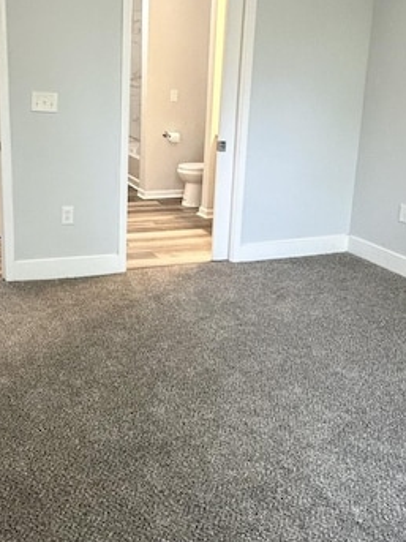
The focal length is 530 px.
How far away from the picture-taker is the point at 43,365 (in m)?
2.57

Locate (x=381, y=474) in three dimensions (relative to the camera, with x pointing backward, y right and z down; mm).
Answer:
(-2119, 610, 698)

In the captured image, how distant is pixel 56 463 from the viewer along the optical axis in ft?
6.46

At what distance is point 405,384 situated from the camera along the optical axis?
2.71 m

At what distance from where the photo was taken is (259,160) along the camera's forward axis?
3.98m

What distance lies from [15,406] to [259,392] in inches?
42.2

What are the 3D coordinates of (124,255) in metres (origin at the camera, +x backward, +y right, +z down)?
(-3.77, -0.58, -0.14)

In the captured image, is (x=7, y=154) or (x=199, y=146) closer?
(x=7, y=154)

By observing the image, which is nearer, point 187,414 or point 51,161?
point 187,414

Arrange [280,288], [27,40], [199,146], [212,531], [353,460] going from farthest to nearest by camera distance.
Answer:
[199,146] → [280,288] → [27,40] → [353,460] → [212,531]

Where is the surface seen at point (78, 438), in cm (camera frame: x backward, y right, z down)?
(-211, -50, 62)

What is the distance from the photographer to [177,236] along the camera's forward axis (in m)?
4.84

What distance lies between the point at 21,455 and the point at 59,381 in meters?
0.50

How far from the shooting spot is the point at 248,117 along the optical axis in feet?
12.5

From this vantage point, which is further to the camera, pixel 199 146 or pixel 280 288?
pixel 199 146

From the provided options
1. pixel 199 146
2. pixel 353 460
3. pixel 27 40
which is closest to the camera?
pixel 353 460

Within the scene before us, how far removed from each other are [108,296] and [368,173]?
227cm

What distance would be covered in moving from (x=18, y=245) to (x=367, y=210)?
8.78 ft

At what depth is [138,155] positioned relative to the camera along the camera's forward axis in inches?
255

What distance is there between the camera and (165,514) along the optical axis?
1.82 metres

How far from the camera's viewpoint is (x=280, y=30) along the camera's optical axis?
12.2ft

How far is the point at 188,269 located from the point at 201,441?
6.32 feet

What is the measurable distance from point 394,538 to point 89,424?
1.11m
